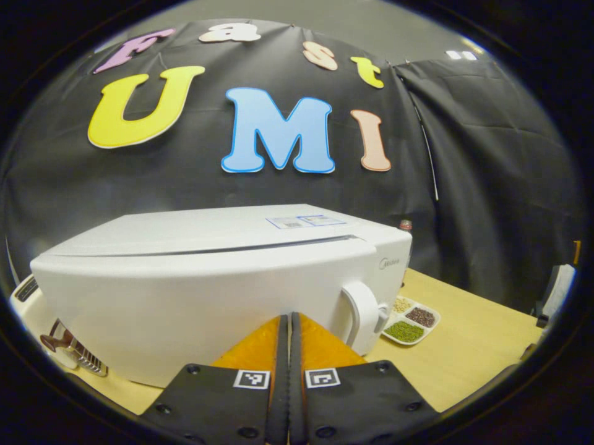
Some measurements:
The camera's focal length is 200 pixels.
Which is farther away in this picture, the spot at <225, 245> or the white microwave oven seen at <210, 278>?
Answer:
The spot at <225, 245> is farther.
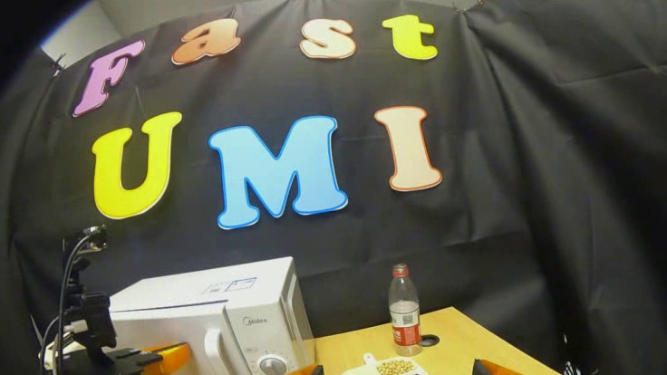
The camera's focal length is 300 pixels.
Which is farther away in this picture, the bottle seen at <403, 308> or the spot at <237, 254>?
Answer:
The spot at <237, 254> is farther.
